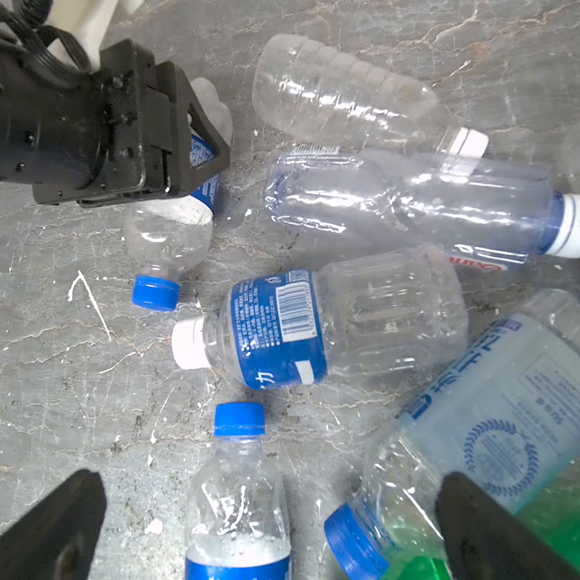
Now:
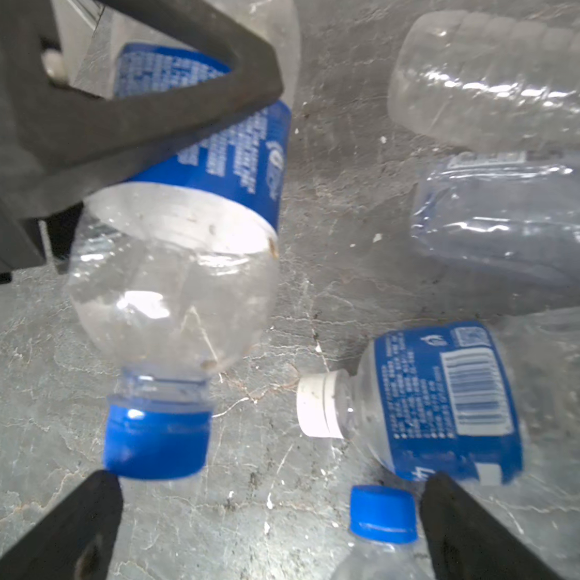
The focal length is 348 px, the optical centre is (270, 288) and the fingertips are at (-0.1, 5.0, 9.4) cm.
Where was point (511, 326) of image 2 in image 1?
[324, 269]
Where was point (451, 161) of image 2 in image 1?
[293, 150]
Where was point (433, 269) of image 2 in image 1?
[289, 238]
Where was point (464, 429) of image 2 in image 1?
[287, 337]
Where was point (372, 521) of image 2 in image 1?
[230, 422]
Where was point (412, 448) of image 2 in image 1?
[253, 357]
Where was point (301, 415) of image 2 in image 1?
[176, 349]
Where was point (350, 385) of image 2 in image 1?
[216, 323]
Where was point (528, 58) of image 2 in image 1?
[342, 80]
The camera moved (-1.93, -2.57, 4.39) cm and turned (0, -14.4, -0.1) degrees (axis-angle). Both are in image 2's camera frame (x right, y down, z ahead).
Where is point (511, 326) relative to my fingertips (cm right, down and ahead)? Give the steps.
Match in image 1: (324, 269)
Lens distortion: small
Corrected for the turn = (324, 269) rotated by (0, 14.4, 0.1) degrees = (419, 268)
Parallax in x = 419 - 511 = -92 px
Pixels from centre = 419 - 270 = 149 px
Depth = (focal length · move right - pixels from centre · move ahead) / parallax = (348 · (-1.93) - 149 · 4.39) / (-92) = (-671.64 - 654.11) / (-92) = -1325.75 / (-92) = 14.4 cm
Right of the camera = (x - centre x) · depth / focal length = (511 - 270) · 14.4 / 348 = 10.0 cm
Down from the camera = (y - centre y) · depth / focal length = (326 - 288) · 14.4 / 348 = 1.6 cm
Offset = (right, down, depth) - fingertips = (10.0, 1.6, 14.4) - (-0.1, 5.0, 9.4) = (10.1, -3.4, 5.0) cm
Between the fingers? no
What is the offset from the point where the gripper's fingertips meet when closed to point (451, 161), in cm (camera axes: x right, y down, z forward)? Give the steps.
Match in image 1: (293, 150)
Lens distortion: small
Corrected for the turn = (293, 150) rotated by (0, 14.4, 0.1) degrees = (385, 143)
Parallax in x = 385 - 451 = -66 px
Pixels from centre = 385 - 270 = 115 px
Depth = (focal length · move right - pixels from centre · move ahead) / parallax = (348 · (-1.93) - 115 · 4.39) / (-66) = (-671.64 - 504.85) / (-66) = -1176.49 / (-66) = 17.8 cm
Right of the camera ≈ 9.2 cm
Down from the camera ≈ -6.1 cm
Offset = (right, down, depth) - fingertips = (9.2, -6.1, 17.8) - (-0.1, 5.0, 9.4) = (9.3, -11.1, 8.4) cm
Between the fingers? no
